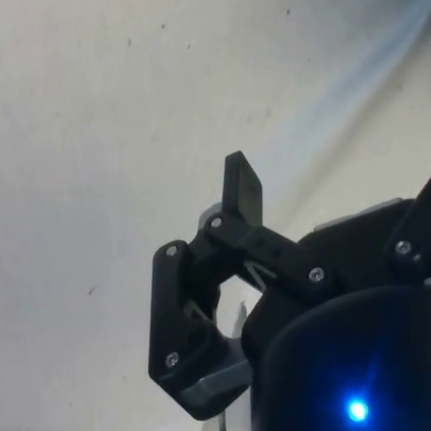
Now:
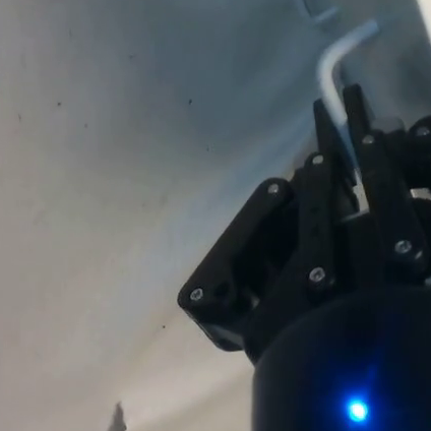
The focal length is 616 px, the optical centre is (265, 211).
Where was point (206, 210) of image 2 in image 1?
[311, 120]
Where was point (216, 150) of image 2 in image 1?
[316, 58]
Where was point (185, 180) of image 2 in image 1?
[288, 91]
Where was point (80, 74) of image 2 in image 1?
out of view
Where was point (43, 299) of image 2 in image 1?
[168, 208]
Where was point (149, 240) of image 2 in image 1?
[258, 151]
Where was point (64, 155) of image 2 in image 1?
[172, 75]
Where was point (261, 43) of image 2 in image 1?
out of view
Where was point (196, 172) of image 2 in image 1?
[298, 82]
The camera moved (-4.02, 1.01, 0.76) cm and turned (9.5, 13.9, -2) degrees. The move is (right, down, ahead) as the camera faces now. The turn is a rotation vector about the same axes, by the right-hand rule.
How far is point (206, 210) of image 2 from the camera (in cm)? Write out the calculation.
Match in image 1: (311, 120)
Lens distortion: small
Corrected for the turn = (311, 120) rotated by (-9.5, -13.9, 2) degrees = (162, 222)
Parallax in x = 162 - 206 = -44 px
Pixels from centre = 162 - 265 = -103 px
Depth = (focal length * move right - pixels from centre * move ahead) / parallax = (616 * (-4.02) - (-103) * 0.76) / (-44) = (-2476.32 - (-78.28)) / (-44) = -2398.04 / (-44) = 54.5 cm
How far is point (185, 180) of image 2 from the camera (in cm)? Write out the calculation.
Match in image 1: (288, 91)
Lens distortion: small
Corrected for the turn = (288, 91) rotated by (-9.5, -13.9, 2) degrees = (140, 192)
Parallax in x = 140 - 185 = -45 px
Pixels from centre = 140 - 265 = -125 px
Depth = (focal length * move right - pixels from centre * move ahead) / parallax = (616 * (-4.02) - (-125) * 0.76) / (-45) = (-2476.32 - (-95)) / (-45) = -2381.32 / (-45) = 52.9 cm
